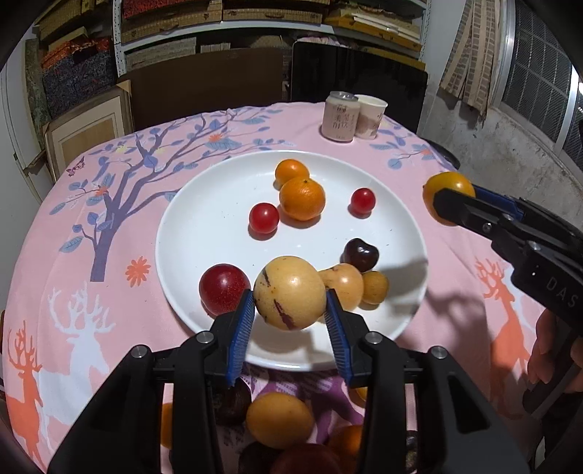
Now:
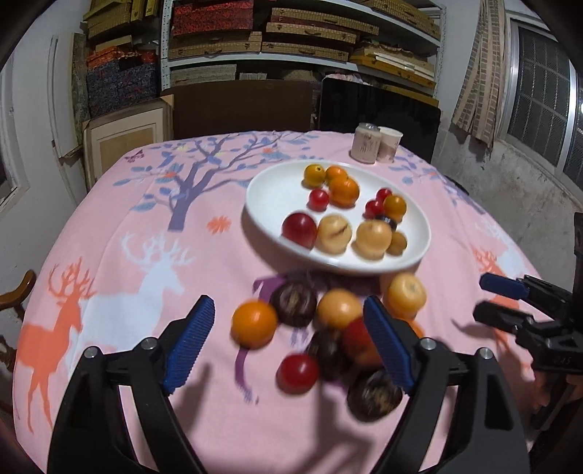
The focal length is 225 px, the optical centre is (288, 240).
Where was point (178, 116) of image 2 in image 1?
[136, 101]
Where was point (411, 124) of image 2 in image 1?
[396, 88]
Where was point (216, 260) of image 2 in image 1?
[134, 327]
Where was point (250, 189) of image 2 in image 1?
[166, 219]
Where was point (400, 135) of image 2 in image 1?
[384, 105]
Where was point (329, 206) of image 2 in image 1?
[280, 225]
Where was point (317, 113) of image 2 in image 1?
[289, 80]
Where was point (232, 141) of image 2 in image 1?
[176, 130]
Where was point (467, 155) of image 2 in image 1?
[458, 122]
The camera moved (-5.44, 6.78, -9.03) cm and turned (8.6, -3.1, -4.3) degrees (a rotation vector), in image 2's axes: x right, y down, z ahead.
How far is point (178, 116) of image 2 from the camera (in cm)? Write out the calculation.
In image 1: (136, 101)
Lens distortion: too large to triangulate
Depth by eye ≈ 102.6 cm
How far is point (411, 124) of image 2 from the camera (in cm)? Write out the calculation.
In image 1: (396, 88)
Lens distortion: too large to triangulate
Depth by eye ≈ 126.8 cm
